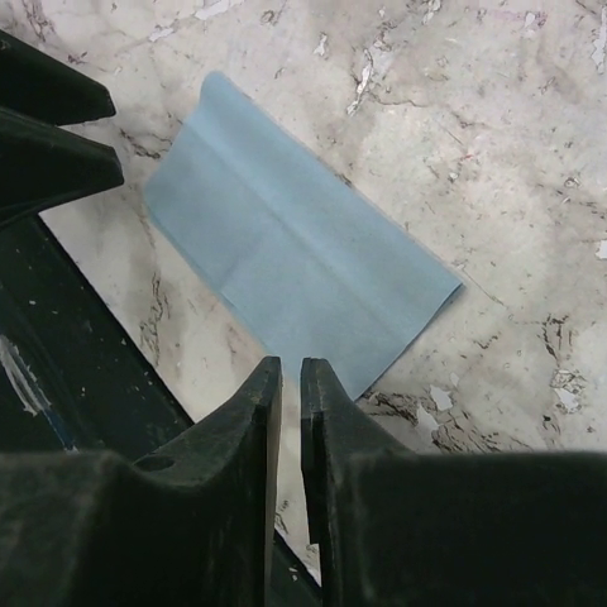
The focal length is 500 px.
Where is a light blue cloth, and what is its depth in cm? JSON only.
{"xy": [319, 275], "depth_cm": 18.6}
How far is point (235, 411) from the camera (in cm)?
10.1
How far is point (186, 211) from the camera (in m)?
0.22
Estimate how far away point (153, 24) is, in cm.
23.0
